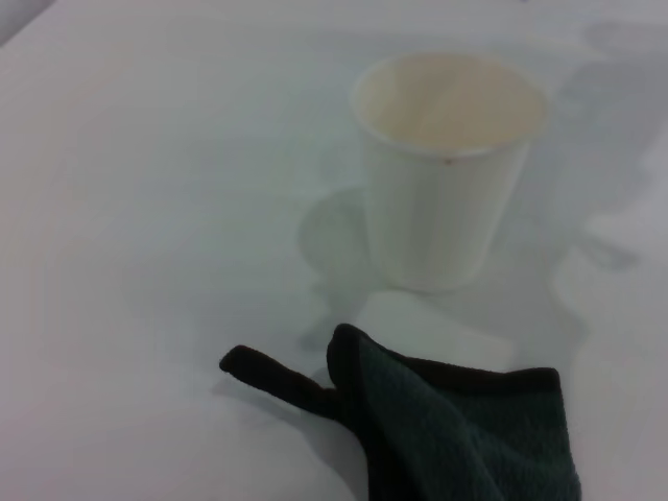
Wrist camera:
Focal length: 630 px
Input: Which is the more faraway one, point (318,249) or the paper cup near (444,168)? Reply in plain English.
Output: Of point (318,249) and the paper cup near (444,168), the one with the larger depth is point (318,249).
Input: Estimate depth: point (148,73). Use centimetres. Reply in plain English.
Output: Along the camera's viewing axis, point (148,73) is 41.8 cm out.
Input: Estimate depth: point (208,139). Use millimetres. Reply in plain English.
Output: Measured from the camera, point (208,139) is 365 mm away.
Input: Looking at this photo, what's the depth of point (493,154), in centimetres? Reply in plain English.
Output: The z-distance from the camera to point (493,154) is 21.7 cm.
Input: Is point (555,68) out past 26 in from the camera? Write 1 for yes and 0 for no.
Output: 0
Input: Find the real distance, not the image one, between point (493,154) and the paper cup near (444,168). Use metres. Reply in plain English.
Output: The straight-line distance between point (493,154) and the paper cup near (444,168) is 0.017 m.
